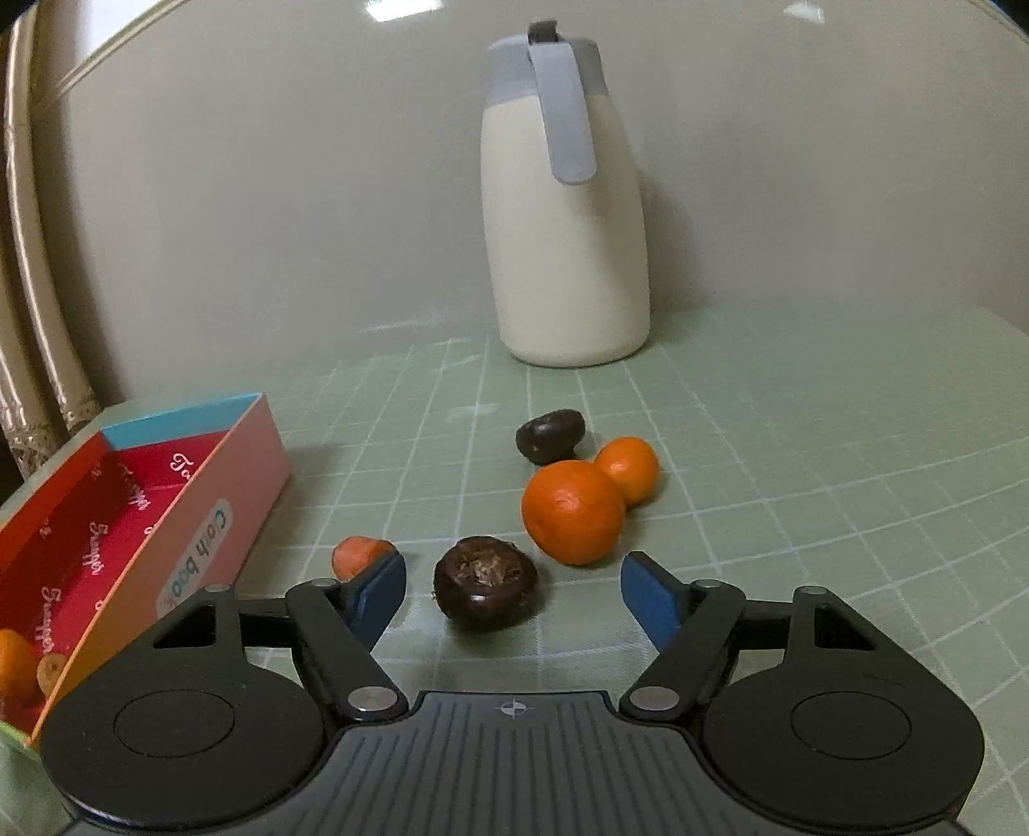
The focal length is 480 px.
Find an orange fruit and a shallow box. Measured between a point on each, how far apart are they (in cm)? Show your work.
Orange fruit: at (573, 509), depth ≈ 17.3 cm
Shallow box: at (166, 523), depth ≈ 15.6 cm
Gap across the image ≈ 16.2 cm
Depth gap = 17.3 − 15.6 = 1.7 cm
Straight-line distance = √(gap across the image² + depth gap²) = √(16.2² + 1.7²) = 16.3 cm
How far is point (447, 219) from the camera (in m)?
0.444
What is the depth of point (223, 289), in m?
0.482
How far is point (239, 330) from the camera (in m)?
0.507
